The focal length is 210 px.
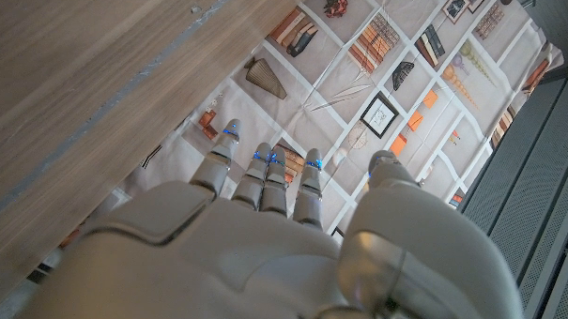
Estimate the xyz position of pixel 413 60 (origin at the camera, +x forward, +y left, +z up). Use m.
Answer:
(0.706, -0.438, 0.308)

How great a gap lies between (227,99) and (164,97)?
20.3cm

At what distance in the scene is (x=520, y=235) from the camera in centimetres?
115.1

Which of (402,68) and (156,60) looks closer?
(156,60)

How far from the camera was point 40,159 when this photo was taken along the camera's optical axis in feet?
0.811

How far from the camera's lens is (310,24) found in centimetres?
63.3

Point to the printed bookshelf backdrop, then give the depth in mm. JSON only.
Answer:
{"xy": [376, 72], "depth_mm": 674}

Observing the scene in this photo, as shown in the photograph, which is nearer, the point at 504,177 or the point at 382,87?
the point at 382,87

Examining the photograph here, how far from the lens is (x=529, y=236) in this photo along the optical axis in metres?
1.125

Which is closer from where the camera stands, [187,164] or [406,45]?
[187,164]

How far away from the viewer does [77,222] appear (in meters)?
0.452

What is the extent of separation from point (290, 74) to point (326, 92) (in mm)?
118

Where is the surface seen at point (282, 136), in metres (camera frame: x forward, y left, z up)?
(0.601, 0.005, 0.061)

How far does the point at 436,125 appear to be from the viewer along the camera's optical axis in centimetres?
72.2

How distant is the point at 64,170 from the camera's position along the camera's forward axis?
29.7cm

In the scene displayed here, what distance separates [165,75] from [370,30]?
2.073 feet

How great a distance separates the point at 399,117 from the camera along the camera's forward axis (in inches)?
27.15

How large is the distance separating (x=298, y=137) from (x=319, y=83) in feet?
0.540
